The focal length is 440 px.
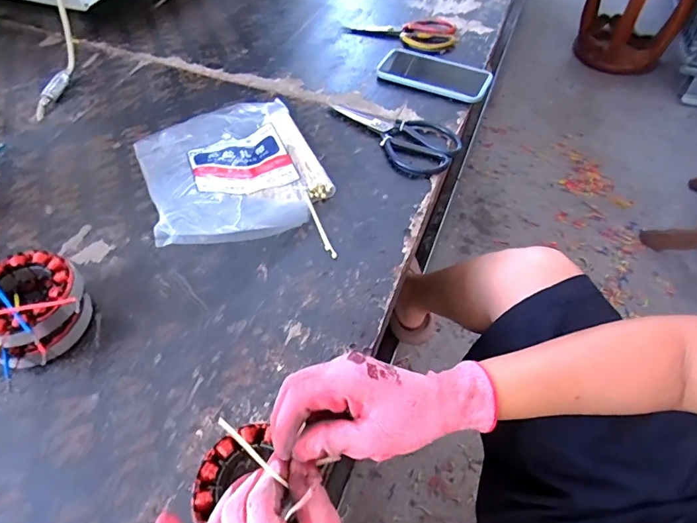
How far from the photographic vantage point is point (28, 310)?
383mm

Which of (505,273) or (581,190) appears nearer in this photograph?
(505,273)

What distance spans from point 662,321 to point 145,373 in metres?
0.446

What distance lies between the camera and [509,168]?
50.99 inches

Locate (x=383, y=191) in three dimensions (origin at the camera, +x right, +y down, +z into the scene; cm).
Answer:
(4.4, -8.6, 53.3)

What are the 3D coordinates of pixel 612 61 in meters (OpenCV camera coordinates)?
(0.928, -0.700, 1.459)

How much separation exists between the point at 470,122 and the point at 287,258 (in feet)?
2.694

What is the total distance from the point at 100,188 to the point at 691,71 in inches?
67.76

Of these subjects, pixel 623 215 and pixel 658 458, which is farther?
pixel 623 215

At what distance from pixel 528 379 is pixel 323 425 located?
0.156 m

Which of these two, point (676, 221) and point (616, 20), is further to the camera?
point (616, 20)

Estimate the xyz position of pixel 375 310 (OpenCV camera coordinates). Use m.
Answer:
(0.028, 0.049, 0.440)

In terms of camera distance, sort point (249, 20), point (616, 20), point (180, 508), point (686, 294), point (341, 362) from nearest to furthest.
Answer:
1. point (341, 362)
2. point (180, 508)
3. point (249, 20)
4. point (686, 294)
5. point (616, 20)

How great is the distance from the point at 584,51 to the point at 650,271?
892mm

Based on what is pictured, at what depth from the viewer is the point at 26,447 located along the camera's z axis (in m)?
0.378

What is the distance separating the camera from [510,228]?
1174 mm

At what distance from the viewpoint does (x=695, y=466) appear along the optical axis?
1.208ft

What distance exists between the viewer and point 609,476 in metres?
0.381

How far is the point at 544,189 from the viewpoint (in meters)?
1.241

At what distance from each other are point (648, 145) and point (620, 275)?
462 millimetres

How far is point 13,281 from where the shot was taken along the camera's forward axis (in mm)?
419

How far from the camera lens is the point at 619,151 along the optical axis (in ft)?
4.157

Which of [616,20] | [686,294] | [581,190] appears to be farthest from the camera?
[616,20]
